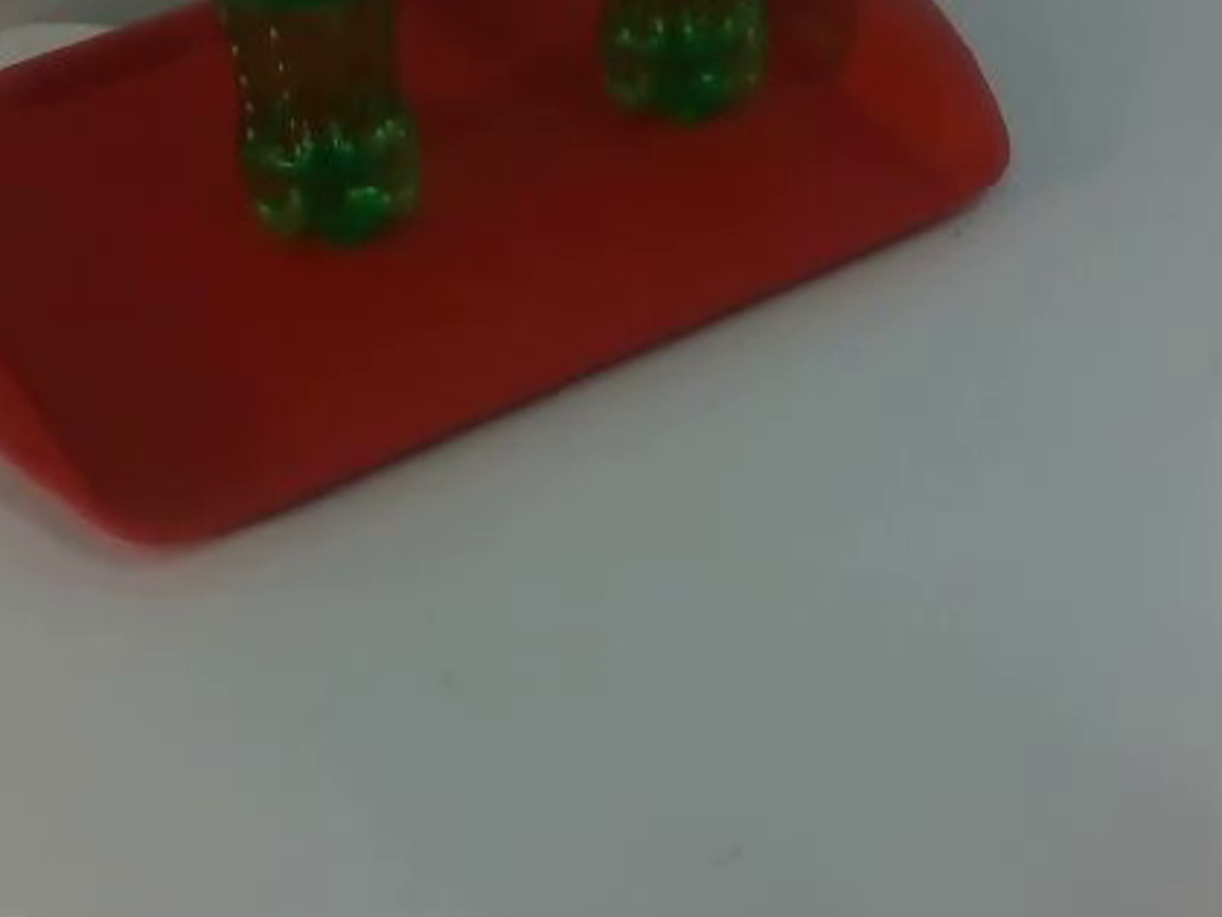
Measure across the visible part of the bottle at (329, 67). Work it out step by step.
Actual size: about 5.2 cm
Endpoints: (235, 79), (397, 59)
Size in the image = sqrt((397 - 235)^2 + (79 - 59)^2) = 163 px
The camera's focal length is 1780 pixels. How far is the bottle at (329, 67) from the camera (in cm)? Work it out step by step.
Distance from the camera = focal length * actual size / size in the image = 1780 * 5.2 / 163 = 56.8 cm
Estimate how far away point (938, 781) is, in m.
0.472
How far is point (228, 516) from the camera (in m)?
0.528
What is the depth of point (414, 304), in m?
0.594
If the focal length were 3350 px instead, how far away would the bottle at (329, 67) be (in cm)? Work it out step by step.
Distance from the camera = focal length * actual size / size in the image = 3350 * 5.2 / 163 = 106.9 cm
